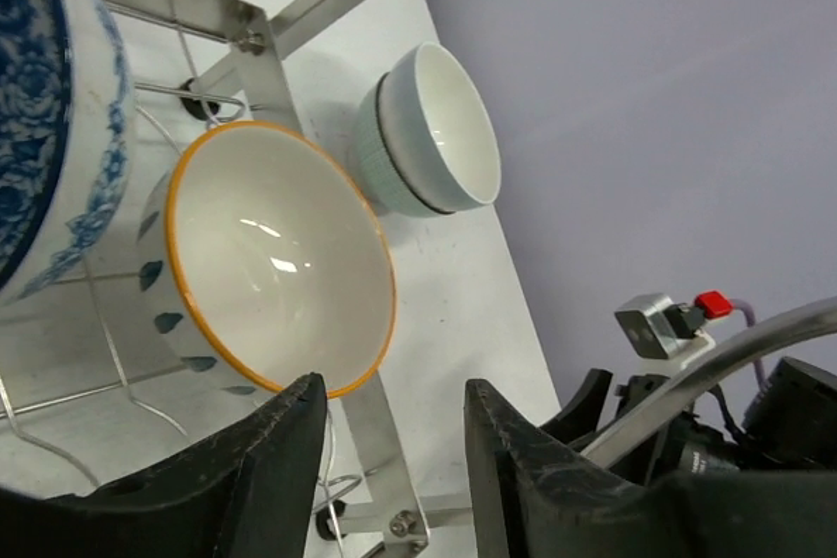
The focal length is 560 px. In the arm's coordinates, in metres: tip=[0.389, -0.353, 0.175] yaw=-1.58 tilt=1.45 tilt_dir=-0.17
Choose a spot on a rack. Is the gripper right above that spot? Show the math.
Rack: pixel (255, 41)
Spot straight below the gripper: (103, 470)
Offset right in the picture: about -0.015 m, after correcting for the viewing angle (in raw pixels, the point is right of the landing spot)
Offset up in the picture: about 0.201 m
Picture right, in the arm's axes = (cos(yaw), sin(yaw)) = (cos(-1.58), sin(-1.58)) = (-0.009, -1.000)
Picture up, in the arm's axes = (-sin(yaw), cos(yaw)) = (1.000, -0.009)
Move = offset right * picture right + offset up * picture up = -0.015 * (-0.009, -1.000) + 0.201 * (1.000, -0.009) = (0.201, 0.013) m
Target = tip + move = (0.389, -0.353) + (0.201, 0.013) = (0.590, -0.340) m
Distance to move = sqrt(0.201^2 + 0.013^2) = 0.201 m
Lined up (within 0.02 m)? 0.201 >= 0.02, so no
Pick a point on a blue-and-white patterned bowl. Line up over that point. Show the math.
Blue-and-white patterned bowl: pixel (51, 79)
Spot straight below the gripper: (103, 470)
Offset right in the picture: about -0.092 m
Offset up in the picture: about 0.047 m
Picture right, in the arm's axes = (cos(yaw), sin(yaw)) = (cos(-1.58), sin(-1.58)) = (-0.009, -1.000)
Picture up, in the arm's axes = (-sin(yaw), cos(yaw)) = (1.000, -0.009)
Move = offset right * picture right + offset up * picture up = -0.092 * (-0.009, -1.000) + 0.047 * (1.000, -0.009) = (0.048, 0.092) m
Target = tip + move = (0.389, -0.353) + (0.048, 0.092) = (0.437, -0.261) m
Distance to move = sqrt(0.048^2 + 0.092^2) = 0.104 m
Lined up before the move (within 0.02 m)? 0.104 >= 0.02, so no
